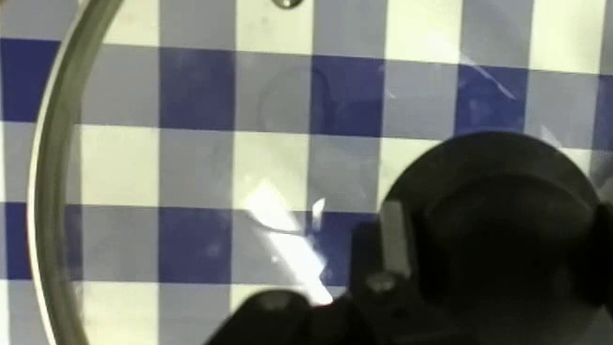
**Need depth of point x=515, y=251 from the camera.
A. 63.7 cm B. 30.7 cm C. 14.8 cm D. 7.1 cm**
C.

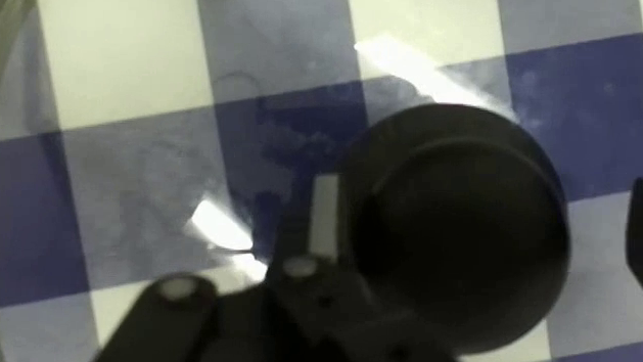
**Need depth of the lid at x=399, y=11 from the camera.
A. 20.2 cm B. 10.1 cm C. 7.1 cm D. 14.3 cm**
A.

